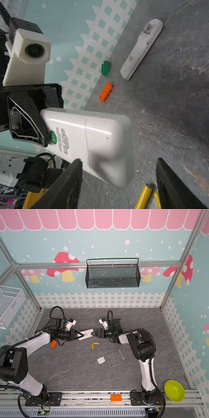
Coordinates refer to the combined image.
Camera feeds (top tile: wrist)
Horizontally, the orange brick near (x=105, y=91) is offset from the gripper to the left.
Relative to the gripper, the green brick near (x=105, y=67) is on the left.
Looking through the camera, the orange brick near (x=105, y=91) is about 39.2 cm away.
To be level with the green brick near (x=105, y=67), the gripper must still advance 41.5 cm.
